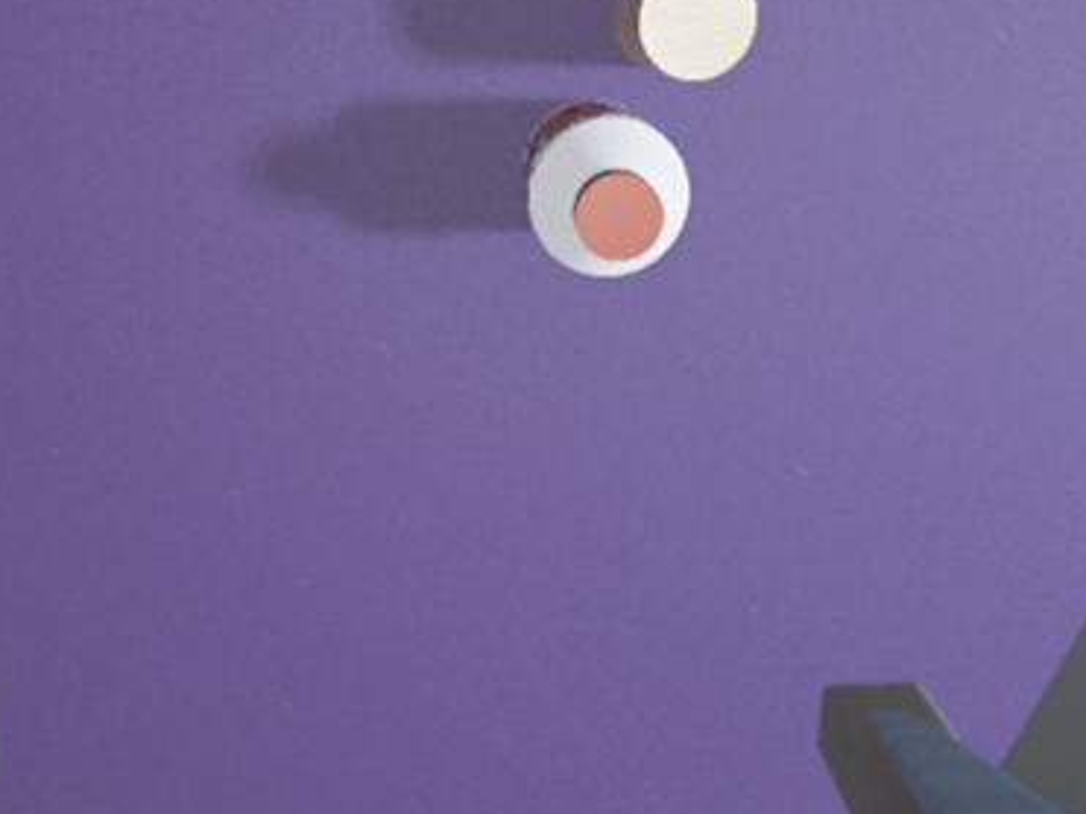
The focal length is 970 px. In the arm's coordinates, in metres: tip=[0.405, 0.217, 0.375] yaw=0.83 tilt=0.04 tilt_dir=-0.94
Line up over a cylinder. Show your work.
Cylinder: pixel (686, 19)
Where the gripper would land: (476, 160)
Offset right in the picture ≈ 0.076 m
Offset up in the picture ≈ 0.057 m
Picture right, in the arm's axes = (cos(yaw), sin(yaw)) = (cos(0.83), sin(0.83)) = (0.675, 0.738)
Picture up, in the arm's axes = (-sin(yaw), cos(yaw)) = (-0.738, 0.675)
Move = offset right · picture right + offset up · picture up = 0.076 · (0.675, 0.738) + 0.057 · (-0.738, 0.675) = (0.009, 0.095) m
Target = tip + move = (0.405, 0.217) + (0.009, 0.095) = (0.414, 0.312) m
Distance to move = √(0.009² + 0.095²) = 0.095 m
Already lined up (within 0.02 m)? 0.095 ≥ 0.02, so no
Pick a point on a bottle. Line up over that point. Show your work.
Bottle: pixel (604, 188)
Where the gripper would land: (476, 160)
Offset right in the picture ≈ 0.045 m
Offset up in the picture ≈ 0.006 m, after correcting for the viewing angle (in raw pixels, the point is below the landing spot)
Picture right, in the arm's axes = (cos(yaw), sin(yaw)) = (cos(0.83), sin(0.83)) = (0.675, 0.738)
Picture up, in the arm's axes = (-sin(yaw), cos(yaw)) = (-0.738, 0.675)
Move = offset right · picture right + offset up · picture up = 0.045 · (0.675, 0.738) + 0.006 · (-0.738, 0.675) = (0.026, 0.037) m
Target = tip + move = (0.405, 0.217) + (0.026, 0.037) = (0.431, 0.254) m
Distance to move = √(0.026² + 0.037²) = 0.045 m
Already lined up (within 0.02 m)? 0.045 ≥ 0.02, so no
